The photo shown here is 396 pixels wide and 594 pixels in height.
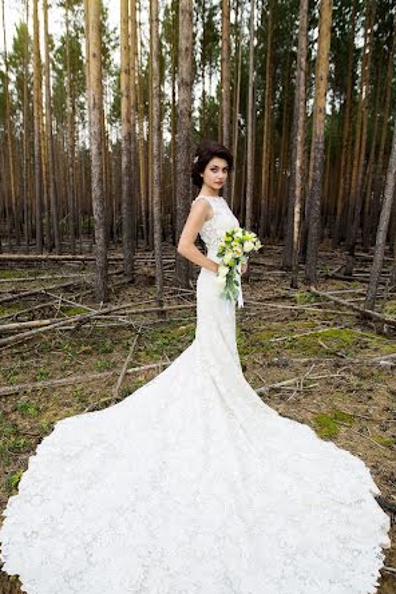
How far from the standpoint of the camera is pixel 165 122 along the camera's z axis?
74.5 ft

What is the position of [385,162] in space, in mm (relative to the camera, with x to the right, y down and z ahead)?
(13553, -9745, 26818)

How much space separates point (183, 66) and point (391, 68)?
1295cm

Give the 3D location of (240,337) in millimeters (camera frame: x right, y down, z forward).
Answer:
(763, 725, 6910)

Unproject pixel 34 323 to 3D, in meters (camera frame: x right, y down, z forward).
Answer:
(-2.61, 0.40, 5.97)

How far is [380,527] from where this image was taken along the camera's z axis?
8.72ft

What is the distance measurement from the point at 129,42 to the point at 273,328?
8.25 m

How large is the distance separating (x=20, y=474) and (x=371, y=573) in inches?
105

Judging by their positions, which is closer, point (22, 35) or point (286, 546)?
point (286, 546)

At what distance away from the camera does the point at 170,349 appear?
6262 millimetres

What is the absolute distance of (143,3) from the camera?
1514cm

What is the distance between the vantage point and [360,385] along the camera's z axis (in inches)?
196

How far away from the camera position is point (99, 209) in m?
7.83

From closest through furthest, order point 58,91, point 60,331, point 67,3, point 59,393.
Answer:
1. point 59,393
2. point 60,331
3. point 67,3
4. point 58,91

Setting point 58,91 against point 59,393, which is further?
point 58,91

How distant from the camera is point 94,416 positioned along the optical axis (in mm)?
3901

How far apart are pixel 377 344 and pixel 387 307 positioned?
2512 millimetres

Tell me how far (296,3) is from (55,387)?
18440 mm

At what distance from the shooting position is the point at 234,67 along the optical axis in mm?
18905

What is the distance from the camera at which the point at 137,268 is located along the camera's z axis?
39.4 ft

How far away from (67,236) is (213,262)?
71.1 ft

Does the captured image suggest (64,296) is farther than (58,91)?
No

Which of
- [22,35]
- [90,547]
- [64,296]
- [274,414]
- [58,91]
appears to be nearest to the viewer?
[90,547]
